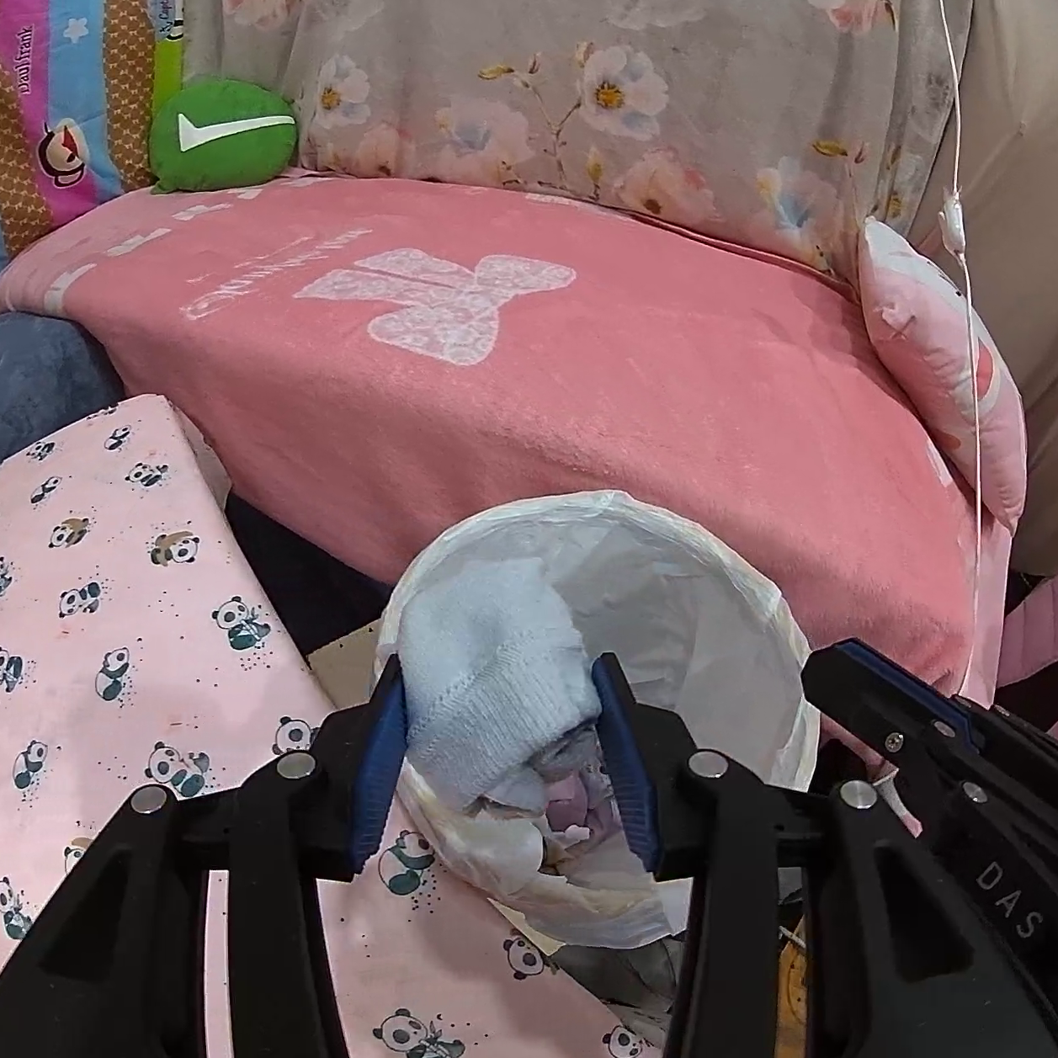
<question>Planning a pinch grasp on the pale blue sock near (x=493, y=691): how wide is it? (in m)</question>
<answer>0.037 metres</answer>
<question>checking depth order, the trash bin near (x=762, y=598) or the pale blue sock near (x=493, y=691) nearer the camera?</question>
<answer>the pale blue sock</answer>
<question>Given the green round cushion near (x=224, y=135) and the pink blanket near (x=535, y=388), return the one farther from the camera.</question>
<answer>the green round cushion</answer>
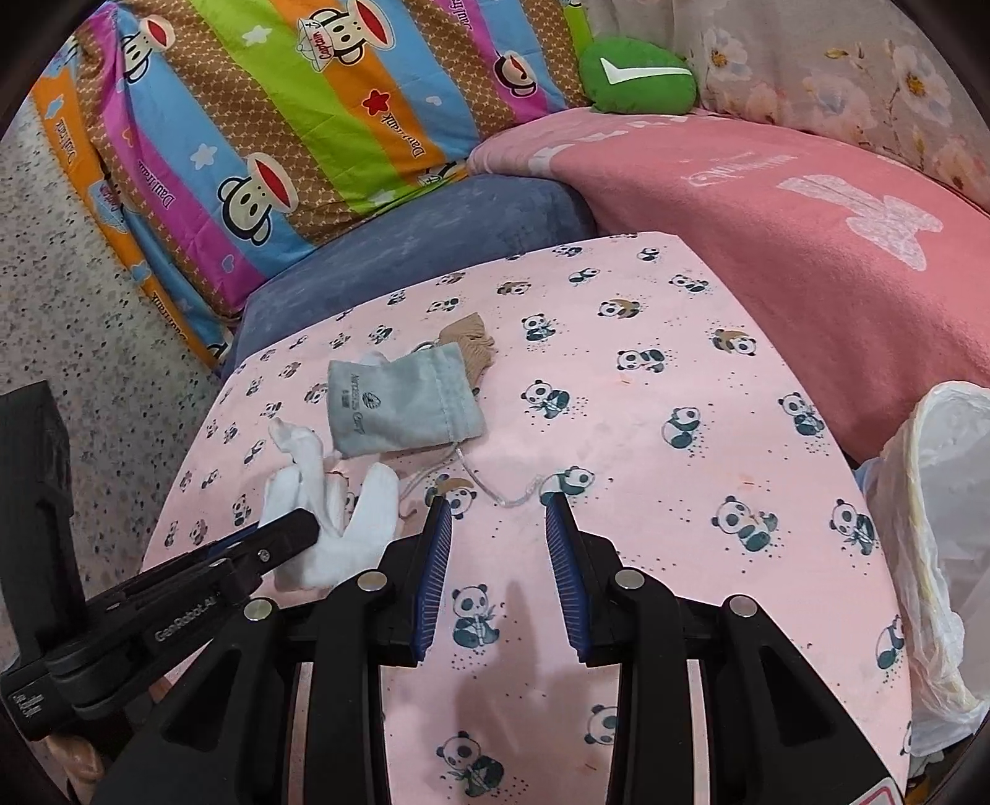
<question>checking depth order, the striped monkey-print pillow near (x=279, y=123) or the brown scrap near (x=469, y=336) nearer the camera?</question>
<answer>the brown scrap</answer>
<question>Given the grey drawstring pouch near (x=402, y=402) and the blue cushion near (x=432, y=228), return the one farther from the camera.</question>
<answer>the blue cushion</answer>
